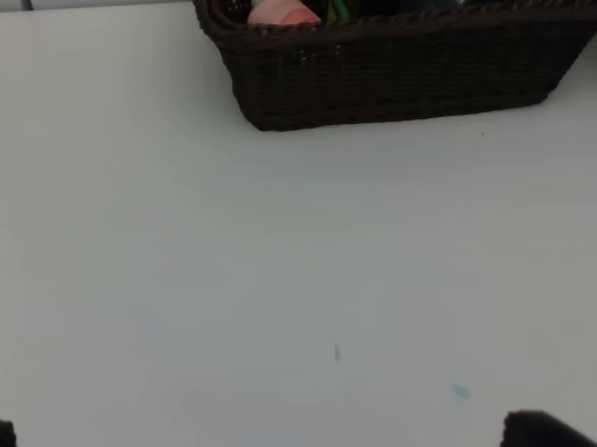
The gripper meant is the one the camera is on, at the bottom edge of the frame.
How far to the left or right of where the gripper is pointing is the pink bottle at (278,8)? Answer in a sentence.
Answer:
Relative to the jaws, the side-to-side position of the pink bottle at (278,8) is 3 cm right.
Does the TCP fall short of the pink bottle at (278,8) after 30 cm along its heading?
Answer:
Yes.
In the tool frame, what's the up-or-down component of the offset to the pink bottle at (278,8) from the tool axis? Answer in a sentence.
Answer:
Aligning the fingers with the pink bottle at (278,8), as seen in the wrist camera, takes a vertical move of 5 cm up.
